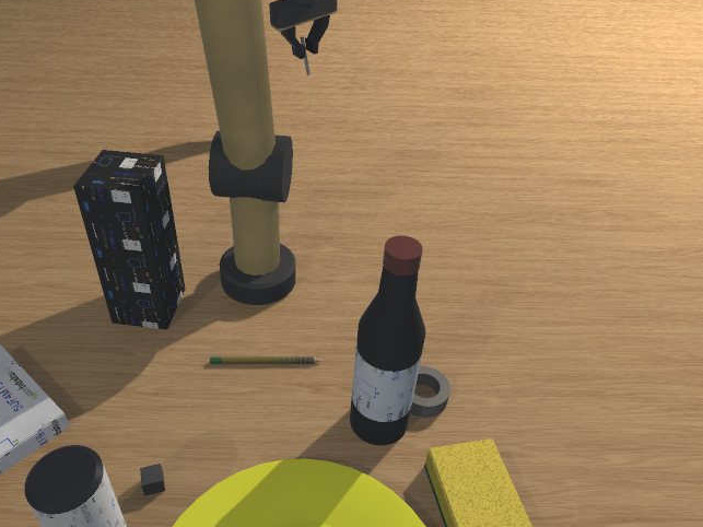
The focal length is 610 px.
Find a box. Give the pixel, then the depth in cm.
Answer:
[132, 236], 62.3 cm

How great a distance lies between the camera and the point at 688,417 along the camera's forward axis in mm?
665

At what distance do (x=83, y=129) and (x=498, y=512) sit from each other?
91.0 cm

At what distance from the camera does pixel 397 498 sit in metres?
0.554

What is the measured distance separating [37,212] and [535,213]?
0.733 m

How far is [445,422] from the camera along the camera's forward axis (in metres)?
0.640

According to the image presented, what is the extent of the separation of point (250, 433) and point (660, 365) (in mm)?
470

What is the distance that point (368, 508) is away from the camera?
550 mm

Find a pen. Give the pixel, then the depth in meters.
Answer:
(266, 360), 0.679 meters

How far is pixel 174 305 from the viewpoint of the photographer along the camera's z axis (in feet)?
2.390

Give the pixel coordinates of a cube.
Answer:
[152, 479]

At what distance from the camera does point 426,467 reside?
59.0cm

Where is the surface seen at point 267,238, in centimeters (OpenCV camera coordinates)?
(-9.9, -2.9, 71.2)

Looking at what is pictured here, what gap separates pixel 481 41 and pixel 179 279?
1.044m

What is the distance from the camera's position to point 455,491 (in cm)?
54.9

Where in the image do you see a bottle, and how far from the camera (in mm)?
[389, 348], 522 mm

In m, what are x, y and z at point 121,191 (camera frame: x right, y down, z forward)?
(-0.224, -0.070, 0.587)

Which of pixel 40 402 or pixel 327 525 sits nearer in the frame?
pixel 327 525

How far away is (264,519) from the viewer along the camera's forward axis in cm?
54.2
